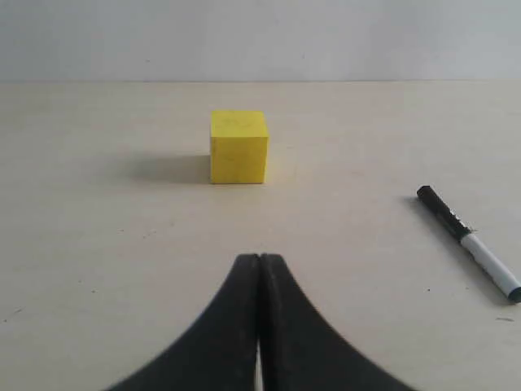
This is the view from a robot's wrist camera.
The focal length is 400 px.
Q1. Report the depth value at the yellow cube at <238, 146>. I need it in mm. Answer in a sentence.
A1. The yellow cube at <238, 146> appears at a camera distance of 410 millimetres.

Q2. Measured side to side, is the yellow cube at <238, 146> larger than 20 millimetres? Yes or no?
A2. Yes

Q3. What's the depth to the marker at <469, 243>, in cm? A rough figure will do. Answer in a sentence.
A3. In camera coordinates, the marker at <469, 243> has a depth of 38 centimetres.

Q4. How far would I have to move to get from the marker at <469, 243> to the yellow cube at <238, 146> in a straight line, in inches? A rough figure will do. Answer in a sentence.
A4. The straight-line distance between the marker at <469, 243> and the yellow cube at <238, 146> is 9 inches.

